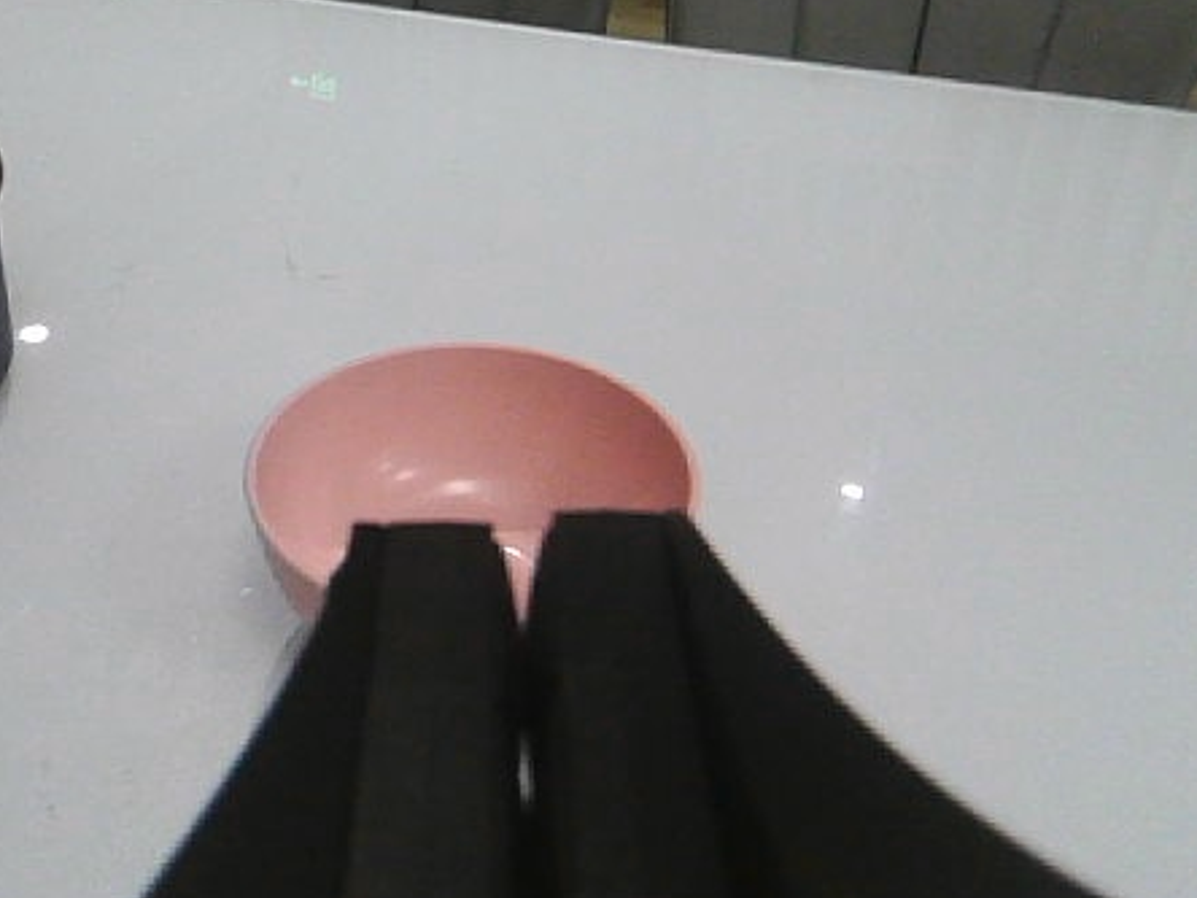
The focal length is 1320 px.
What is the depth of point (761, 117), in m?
0.803
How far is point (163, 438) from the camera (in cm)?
49.8
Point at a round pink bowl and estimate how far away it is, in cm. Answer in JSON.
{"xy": [494, 435], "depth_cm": 45.4}
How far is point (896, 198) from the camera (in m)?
0.708
